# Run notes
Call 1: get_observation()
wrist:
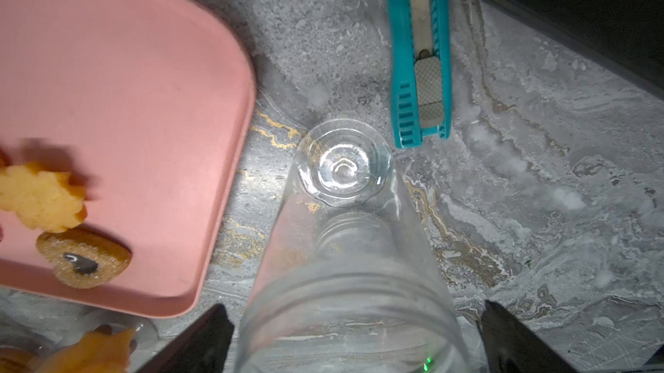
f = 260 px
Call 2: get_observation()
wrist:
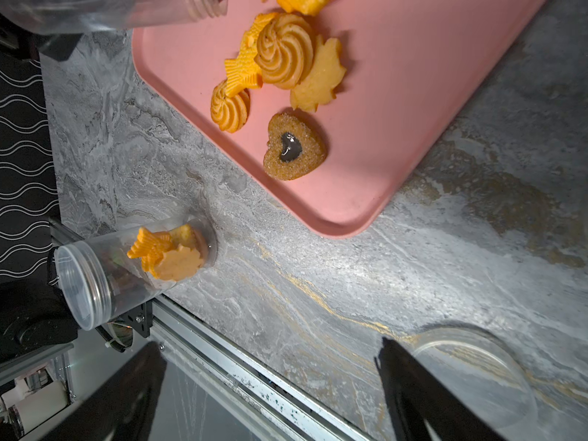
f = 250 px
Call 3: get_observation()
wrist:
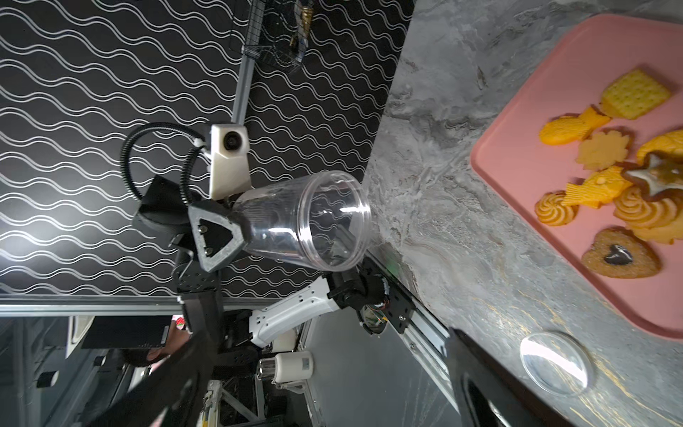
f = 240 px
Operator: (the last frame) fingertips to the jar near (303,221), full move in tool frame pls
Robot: Go 0.019 metres left, 0.013 metres up and 0.071 metres forward.
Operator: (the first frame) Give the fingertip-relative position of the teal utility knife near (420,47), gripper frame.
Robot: It needs 0.031 metres right, 0.082 metres up and 0.084 metres forward.
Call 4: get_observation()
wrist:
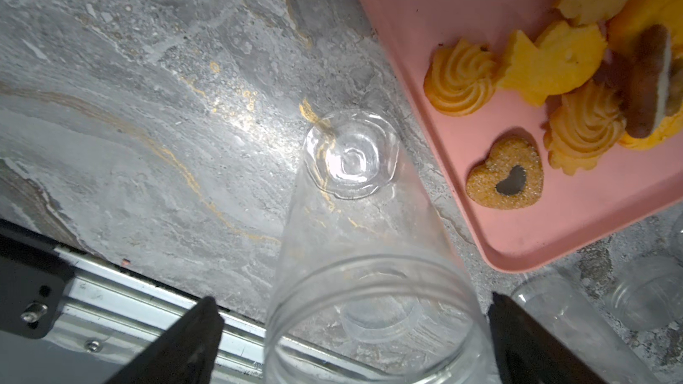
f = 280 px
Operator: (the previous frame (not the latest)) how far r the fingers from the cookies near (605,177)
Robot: Close to 0.356 metres.
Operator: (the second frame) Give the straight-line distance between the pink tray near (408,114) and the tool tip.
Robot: My estimate: 0.146 metres.
